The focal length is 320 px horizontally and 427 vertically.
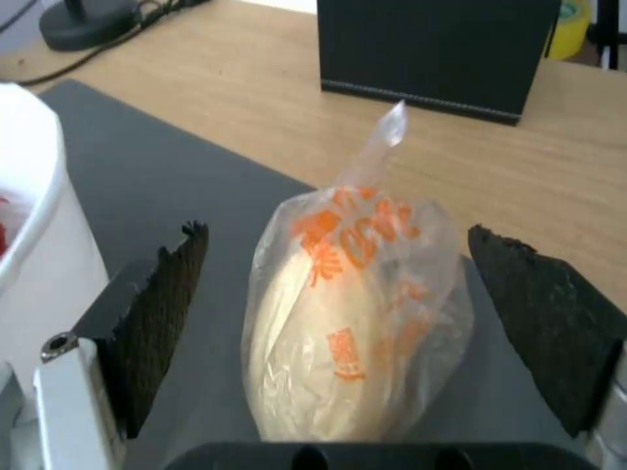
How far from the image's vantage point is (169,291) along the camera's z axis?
0.315 feet

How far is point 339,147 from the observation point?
11.78 inches

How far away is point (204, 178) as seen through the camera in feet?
0.94

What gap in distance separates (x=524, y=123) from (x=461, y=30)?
0.09 meters

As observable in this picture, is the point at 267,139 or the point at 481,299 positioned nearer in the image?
the point at 481,299

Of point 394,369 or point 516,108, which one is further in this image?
point 516,108

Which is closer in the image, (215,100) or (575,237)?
(575,237)

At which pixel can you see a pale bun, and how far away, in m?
[356,313], 0.125 m

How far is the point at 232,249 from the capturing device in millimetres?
239

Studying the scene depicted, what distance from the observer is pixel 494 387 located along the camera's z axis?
0.563ft

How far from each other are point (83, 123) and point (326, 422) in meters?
0.38

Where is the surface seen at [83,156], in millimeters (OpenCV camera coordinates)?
(-234, -60, 320)

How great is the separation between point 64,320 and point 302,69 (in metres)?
0.31

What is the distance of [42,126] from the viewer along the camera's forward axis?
0.597 ft

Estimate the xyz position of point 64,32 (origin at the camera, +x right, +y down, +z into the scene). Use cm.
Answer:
(-36.9, -22.5, 46.6)

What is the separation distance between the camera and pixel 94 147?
0.33 m

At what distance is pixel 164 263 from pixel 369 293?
0.08 m

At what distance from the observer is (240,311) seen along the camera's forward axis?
0.692 ft
